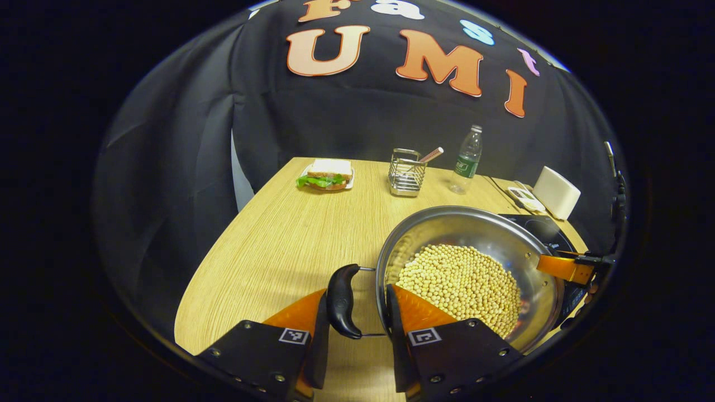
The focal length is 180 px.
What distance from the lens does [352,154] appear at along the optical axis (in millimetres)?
700

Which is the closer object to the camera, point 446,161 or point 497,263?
point 497,263

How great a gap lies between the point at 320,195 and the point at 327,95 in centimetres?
46.0

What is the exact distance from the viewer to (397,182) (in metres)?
0.421

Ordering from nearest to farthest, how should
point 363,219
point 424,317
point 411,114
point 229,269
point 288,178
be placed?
1. point 424,317
2. point 229,269
3. point 363,219
4. point 288,178
5. point 411,114

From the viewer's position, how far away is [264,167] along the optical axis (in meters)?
0.702

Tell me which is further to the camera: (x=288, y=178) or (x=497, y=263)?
(x=288, y=178)

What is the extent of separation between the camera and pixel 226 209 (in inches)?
22.81

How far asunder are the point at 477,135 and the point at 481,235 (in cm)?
32.9

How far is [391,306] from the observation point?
0.103 m

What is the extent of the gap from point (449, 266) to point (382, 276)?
136mm

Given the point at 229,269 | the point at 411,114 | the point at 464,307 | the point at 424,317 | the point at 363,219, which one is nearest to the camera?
the point at 424,317

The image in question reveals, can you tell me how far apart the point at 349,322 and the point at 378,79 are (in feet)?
2.370

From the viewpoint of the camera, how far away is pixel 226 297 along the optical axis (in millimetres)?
159

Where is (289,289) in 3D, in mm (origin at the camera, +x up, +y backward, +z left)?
(-125, -197, 87)

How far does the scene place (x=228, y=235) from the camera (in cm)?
25.5

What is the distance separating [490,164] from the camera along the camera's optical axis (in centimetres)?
63.8

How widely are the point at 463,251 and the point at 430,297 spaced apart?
0.368 feet

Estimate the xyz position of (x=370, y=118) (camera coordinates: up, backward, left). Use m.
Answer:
(0.369, -0.596, -0.050)

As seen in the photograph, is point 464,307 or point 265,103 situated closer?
point 464,307

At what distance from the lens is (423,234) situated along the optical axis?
234 millimetres

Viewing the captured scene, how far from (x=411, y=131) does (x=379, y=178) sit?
299 millimetres

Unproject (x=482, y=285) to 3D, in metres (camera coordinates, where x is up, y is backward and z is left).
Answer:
(-0.128, -0.180, -0.176)
